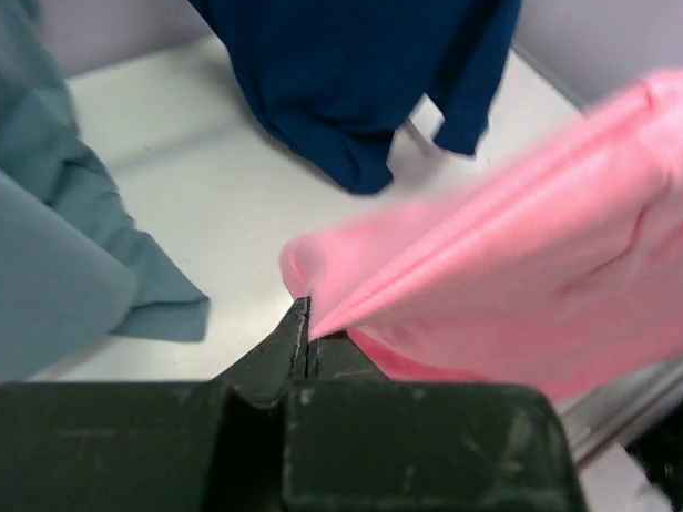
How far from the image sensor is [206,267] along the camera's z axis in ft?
1.617

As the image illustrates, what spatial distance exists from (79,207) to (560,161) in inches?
20.11

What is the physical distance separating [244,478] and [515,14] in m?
0.421

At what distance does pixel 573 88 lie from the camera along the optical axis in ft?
2.364

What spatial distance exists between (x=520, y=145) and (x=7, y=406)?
67.7 centimetres

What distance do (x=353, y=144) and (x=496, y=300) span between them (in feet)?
1.388

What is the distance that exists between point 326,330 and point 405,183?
48.7 centimetres

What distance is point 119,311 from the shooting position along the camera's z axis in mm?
360

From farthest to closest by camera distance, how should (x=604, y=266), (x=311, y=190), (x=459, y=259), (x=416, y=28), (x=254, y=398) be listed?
(x=311, y=190) > (x=416, y=28) > (x=604, y=266) > (x=459, y=259) > (x=254, y=398)

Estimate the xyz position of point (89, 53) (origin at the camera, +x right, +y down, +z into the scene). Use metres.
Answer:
(-0.359, -0.288, 0.609)

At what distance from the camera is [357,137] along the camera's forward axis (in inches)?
21.11

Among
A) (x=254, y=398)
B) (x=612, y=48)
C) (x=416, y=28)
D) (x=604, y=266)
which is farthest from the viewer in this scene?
(x=612, y=48)

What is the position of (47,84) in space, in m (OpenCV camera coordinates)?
(-0.354, -0.206, 0.512)

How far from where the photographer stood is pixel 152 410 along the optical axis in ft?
0.108

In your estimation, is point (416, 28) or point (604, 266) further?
point (416, 28)

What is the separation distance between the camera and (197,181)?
54.7 cm

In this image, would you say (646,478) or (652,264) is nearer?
(652,264)

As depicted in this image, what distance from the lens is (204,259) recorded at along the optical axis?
0.497 metres

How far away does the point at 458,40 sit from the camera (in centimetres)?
39.5

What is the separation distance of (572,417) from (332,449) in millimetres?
511

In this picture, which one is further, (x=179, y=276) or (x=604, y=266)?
(x=179, y=276)

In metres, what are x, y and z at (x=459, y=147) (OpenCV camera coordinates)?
(0.121, -0.111, 0.449)

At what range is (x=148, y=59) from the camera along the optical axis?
2.105 feet
